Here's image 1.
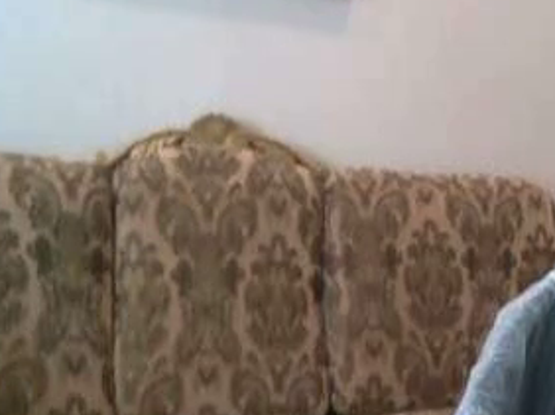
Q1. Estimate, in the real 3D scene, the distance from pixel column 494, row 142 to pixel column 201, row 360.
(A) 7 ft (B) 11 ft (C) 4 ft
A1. C

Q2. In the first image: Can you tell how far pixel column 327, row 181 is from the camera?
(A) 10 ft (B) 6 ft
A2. B

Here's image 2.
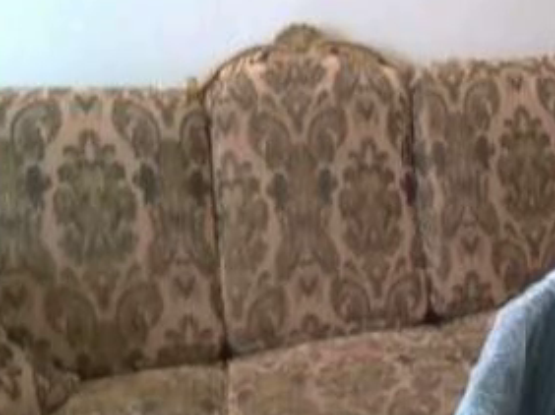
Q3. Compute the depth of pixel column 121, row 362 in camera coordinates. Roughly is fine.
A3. 5 ft

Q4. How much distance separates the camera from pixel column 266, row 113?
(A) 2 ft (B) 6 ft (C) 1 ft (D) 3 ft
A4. B

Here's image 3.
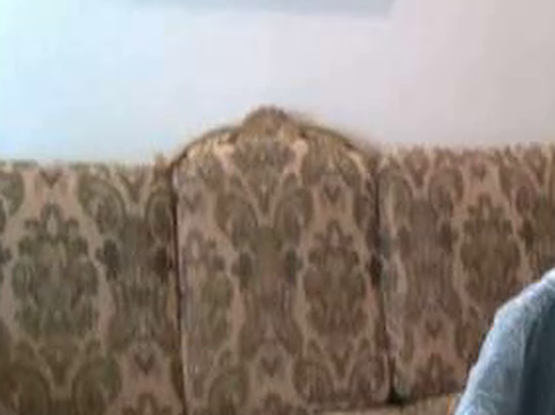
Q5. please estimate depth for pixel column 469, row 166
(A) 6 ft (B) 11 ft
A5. A

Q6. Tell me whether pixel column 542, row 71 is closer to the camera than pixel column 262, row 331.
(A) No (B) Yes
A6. A

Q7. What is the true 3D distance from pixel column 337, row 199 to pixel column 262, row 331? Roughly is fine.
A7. 1 ft

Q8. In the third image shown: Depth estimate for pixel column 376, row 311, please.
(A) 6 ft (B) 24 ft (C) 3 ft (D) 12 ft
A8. A

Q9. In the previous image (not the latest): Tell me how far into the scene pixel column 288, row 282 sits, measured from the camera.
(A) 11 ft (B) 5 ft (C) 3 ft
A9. B

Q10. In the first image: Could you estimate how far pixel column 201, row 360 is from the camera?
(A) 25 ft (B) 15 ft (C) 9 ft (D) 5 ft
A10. D

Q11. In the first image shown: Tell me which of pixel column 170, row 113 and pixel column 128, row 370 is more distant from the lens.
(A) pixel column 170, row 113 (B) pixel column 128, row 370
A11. A

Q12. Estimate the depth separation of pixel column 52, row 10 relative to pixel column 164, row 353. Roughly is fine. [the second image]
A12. 1 ft

